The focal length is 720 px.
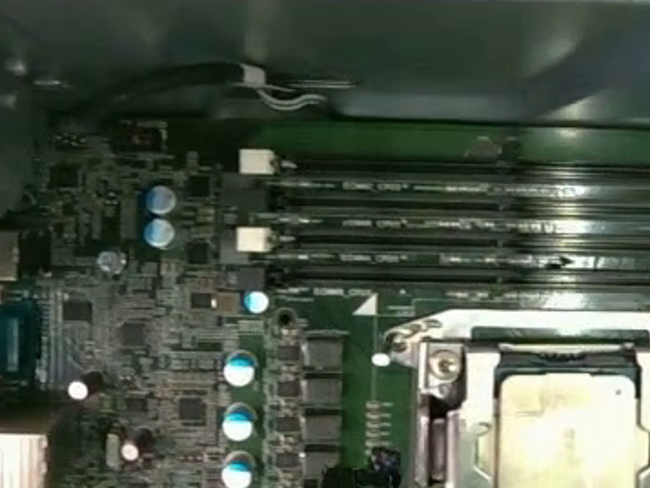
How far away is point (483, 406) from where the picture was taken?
20.5cm

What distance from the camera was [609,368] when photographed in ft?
0.684

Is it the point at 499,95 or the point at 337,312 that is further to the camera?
the point at 337,312

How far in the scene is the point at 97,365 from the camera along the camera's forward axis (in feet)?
0.679

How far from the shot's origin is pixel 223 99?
0.184 m

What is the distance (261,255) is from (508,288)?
2.85 inches

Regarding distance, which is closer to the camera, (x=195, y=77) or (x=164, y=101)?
(x=195, y=77)

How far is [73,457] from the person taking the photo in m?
0.206

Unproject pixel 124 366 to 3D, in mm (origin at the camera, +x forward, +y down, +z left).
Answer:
(207, 35, 58)

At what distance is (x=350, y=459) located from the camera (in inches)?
8.34

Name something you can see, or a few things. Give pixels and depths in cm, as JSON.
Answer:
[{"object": "cpu", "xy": [567, 448], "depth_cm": 20.6}]

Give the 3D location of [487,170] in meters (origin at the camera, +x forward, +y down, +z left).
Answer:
(0.209, -0.021, -0.047)

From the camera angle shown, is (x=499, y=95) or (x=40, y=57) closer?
(x=40, y=57)

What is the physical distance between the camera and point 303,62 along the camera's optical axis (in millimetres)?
154

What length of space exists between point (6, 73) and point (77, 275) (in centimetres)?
8.4

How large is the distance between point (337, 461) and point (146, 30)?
133 millimetres

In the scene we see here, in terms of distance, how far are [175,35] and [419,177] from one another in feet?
0.326

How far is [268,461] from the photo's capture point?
8.29 inches
